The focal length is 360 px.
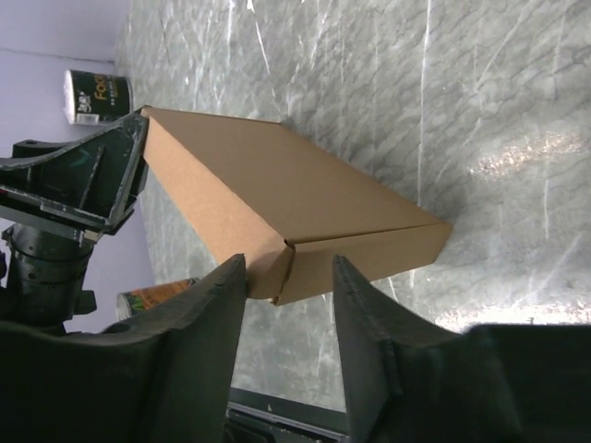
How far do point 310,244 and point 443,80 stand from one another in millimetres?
147

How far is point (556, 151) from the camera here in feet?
0.600

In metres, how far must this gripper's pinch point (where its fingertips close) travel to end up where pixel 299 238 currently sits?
0.012

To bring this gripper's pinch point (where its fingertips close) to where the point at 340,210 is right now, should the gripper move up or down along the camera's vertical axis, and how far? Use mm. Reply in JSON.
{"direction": "up", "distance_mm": 23}

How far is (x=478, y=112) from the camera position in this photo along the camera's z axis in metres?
0.210

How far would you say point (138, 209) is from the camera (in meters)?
0.764

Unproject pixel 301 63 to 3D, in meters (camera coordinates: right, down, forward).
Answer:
(-0.001, -0.140, 0.324)

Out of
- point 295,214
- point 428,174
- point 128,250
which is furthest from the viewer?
point 128,250

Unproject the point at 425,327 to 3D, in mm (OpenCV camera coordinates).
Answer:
(27, 23, 78)

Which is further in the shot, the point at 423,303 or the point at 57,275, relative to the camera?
the point at 57,275

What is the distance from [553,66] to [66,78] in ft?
2.538

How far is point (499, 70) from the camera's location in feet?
0.655

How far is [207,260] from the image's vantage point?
52.1 centimetres

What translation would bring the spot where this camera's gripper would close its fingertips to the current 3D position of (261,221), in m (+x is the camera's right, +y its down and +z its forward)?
(-0.012, -0.018, 0.007)

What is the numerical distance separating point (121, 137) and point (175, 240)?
1.232ft

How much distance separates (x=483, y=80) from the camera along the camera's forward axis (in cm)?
20.6

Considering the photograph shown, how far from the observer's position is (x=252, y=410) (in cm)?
46.0

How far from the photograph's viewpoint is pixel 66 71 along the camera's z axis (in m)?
0.674

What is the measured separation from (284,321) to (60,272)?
0.693 ft

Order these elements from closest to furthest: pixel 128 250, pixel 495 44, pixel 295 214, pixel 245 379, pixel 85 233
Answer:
pixel 295 214 < pixel 495 44 < pixel 85 233 < pixel 245 379 < pixel 128 250

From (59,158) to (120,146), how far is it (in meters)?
0.044

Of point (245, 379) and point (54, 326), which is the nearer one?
point (54, 326)

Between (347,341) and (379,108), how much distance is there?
0.682 ft

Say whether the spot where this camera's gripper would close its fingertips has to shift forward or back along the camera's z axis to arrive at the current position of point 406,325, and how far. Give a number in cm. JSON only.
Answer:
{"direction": "back", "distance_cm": 7.1}

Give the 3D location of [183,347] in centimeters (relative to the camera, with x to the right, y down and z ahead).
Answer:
(-2.3, 2.4, 6.8)

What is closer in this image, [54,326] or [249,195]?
[249,195]

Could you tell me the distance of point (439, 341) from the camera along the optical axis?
65mm
